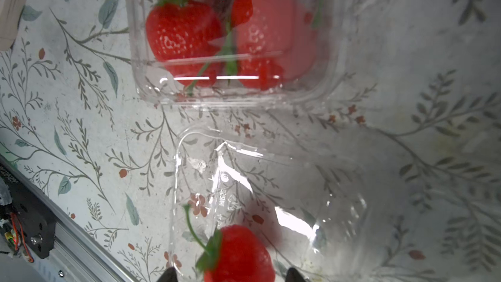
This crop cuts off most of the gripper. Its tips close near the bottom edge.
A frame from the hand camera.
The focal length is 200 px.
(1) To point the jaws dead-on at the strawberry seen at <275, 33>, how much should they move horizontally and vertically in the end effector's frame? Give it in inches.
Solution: 0.6 in to the right, then 3.7 in up.
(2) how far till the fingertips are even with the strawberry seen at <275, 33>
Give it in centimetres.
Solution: 2.8 cm.
